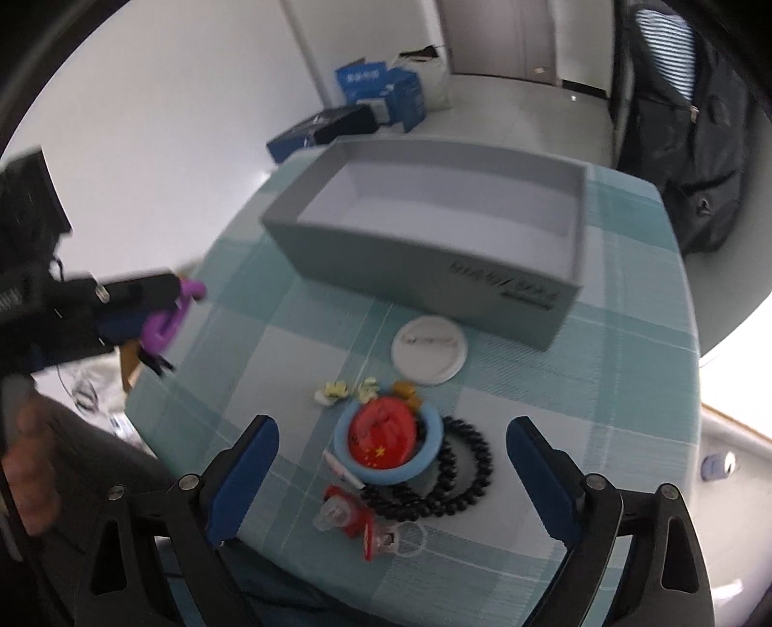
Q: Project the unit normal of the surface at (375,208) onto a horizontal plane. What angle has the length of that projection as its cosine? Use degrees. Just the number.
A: 87
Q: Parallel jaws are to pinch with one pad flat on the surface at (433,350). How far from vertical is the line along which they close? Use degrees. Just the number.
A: 3
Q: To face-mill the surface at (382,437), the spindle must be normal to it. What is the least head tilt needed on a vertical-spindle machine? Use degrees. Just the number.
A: 21
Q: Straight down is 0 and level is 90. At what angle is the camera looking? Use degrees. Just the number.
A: 34
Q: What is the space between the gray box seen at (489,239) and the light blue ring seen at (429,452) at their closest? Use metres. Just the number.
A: 0.050
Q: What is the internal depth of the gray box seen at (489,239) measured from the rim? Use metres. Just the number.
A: 0.059
